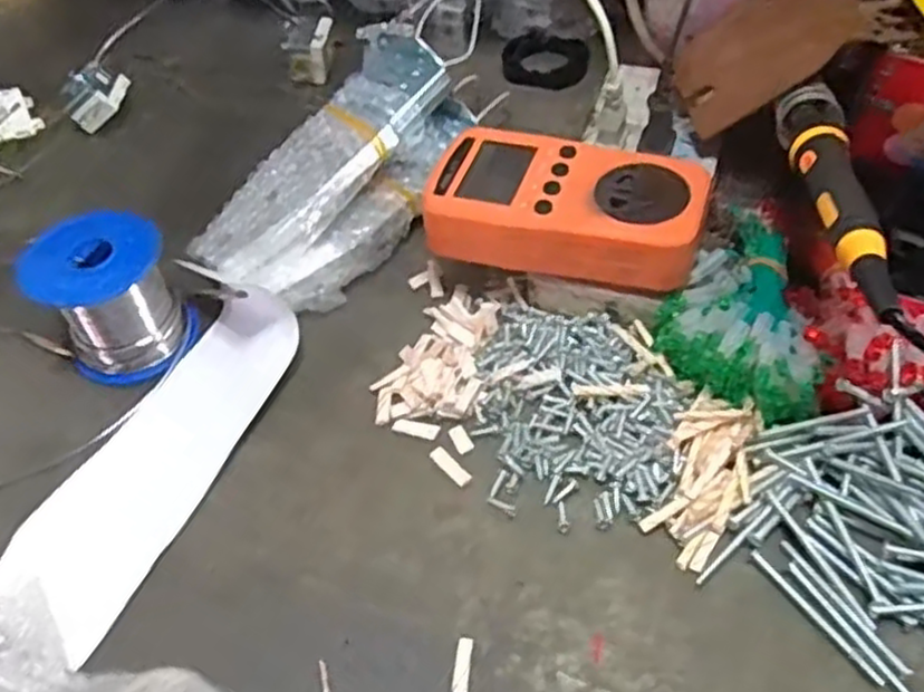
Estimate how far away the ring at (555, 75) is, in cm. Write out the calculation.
Edge pixels: (502, 52), (588, 66)
Real span ~ 6.1 cm
Apparent span = sqrt((588 - 502)**2 + (66 - 52)**2) = 87 px
Focal length ~ 810 px
Distance = focal length * real span / apparent span = 810 * 6.1 / 87 = 56.8 cm
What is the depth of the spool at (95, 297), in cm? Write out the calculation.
Edge pixels: (56, 223), (166, 371)
Real span ~ 9.1 cm
Apparent span = sqrt((166 - 56)**2 + (371 - 223)**2) = 184 px
Distance = focal length * real span / apparent span = 810 * 9.1 / 184 = 40.1 cm
